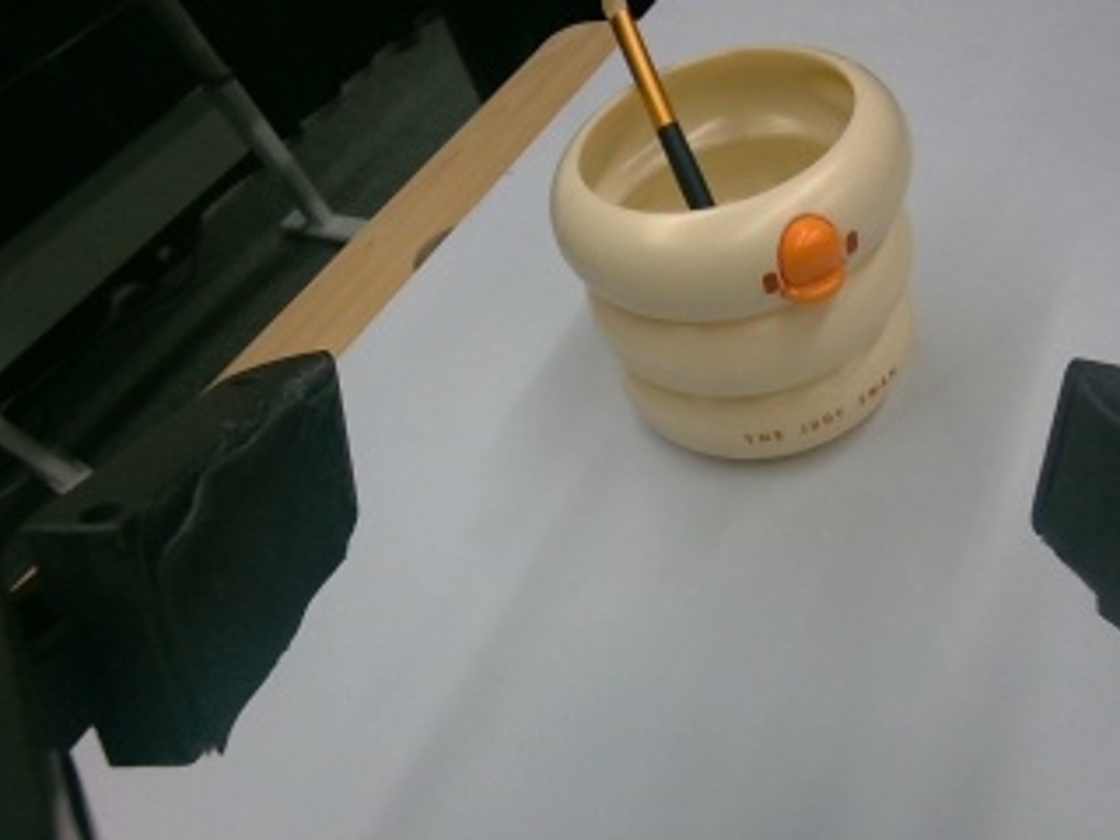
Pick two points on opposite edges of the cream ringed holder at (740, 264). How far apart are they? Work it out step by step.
Actual span ≈ 12.7 cm
Edge pixels: (688, 446), (782, 48)
Span in pixels = sqrt((782 - 688)^2 + (446 - 48)^2) = 409 px
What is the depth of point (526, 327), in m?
0.34
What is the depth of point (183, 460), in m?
0.07
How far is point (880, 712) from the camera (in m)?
0.20
